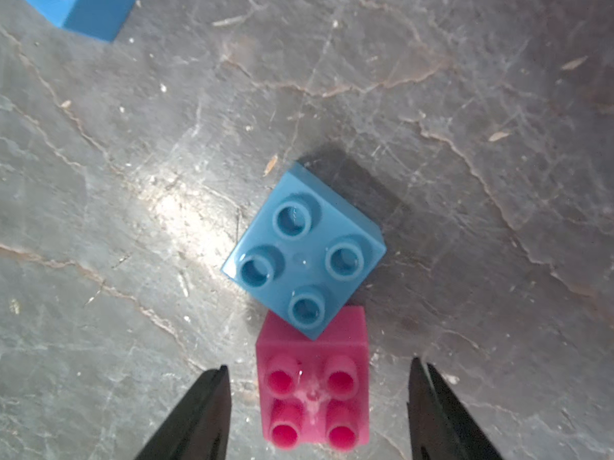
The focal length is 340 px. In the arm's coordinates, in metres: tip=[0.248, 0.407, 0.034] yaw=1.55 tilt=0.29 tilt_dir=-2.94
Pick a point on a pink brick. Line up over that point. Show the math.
Pink brick: pixel (312, 373)
Where the gripper would land: (315, 398)
Offset right in the image ≈ -0.001 m
Offset up in the image ≈ 0.008 m
Image right, in the arm's axes = (cos(yaw), sin(yaw)) = (cos(1.55), sin(1.55)) = (0.021, 1.000)
Image up, in the arm's axes = (-sin(yaw), cos(yaw)) = (-1.000, 0.021)
Move = offset right · image right + offset up · image up = -0.001 · (0.021, 1.000) + 0.008 · (-1.000, 0.021) = (-0.008, -0.001) m
Target = tip + move = (0.248, 0.407) + (-0.008, -0.001) = (0.240, 0.406) m
Length of the move = √((-0.008)² + (-0.001)²) = 0.008 m
Lined up to begin with (within 0.02 m)? 0.008 < 0.02, so yes
